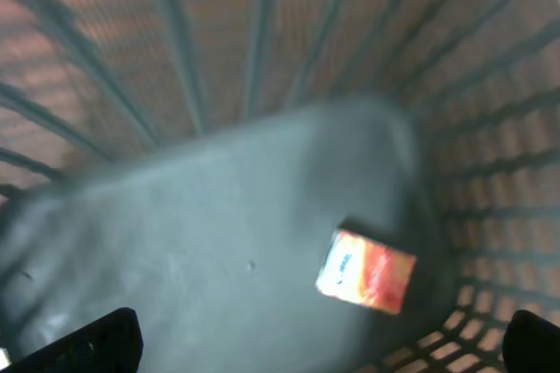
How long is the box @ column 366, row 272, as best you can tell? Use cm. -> 7.3
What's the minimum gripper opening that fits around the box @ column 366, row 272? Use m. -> 0.052
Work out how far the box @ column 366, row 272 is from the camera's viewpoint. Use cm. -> 32.0
